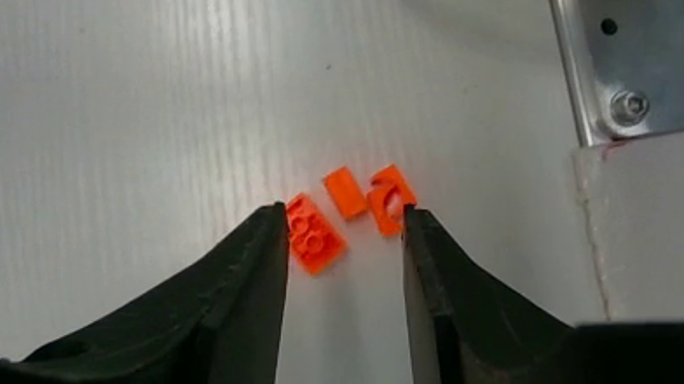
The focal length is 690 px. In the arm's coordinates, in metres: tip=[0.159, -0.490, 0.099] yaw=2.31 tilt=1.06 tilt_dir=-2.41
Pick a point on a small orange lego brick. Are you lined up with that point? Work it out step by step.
Small orange lego brick: pixel (318, 245)
Going straight down, the gripper lands at: (348, 243)
Error right in the image ~ -0.011 m
Error up in the image ~ -0.001 m
Image right, in the arm's axes = (cos(yaw), sin(yaw)) = (cos(2.31), sin(2.31)) = (-0.674, 0.739)
Image up, in the arm's axes = (-sin(yaw), cos(yaw)) = (-0.739, -0.674)
Move = error right * image right + error up * image up = -0.011 * (-0.674, 0.739) + (-0.001) * (-0.739, -0.674) = (0.008, -0.007) m
Target = tip + move = (0.159, -0.490) + (0.008, -0.007) = (0.167, -0.497) m
Length of the move = sqrt(0.008**2 + (-0.007)**2) = 0.011 m
Lined up (within 0.02 m)? 0.011 < 0.02, so yes
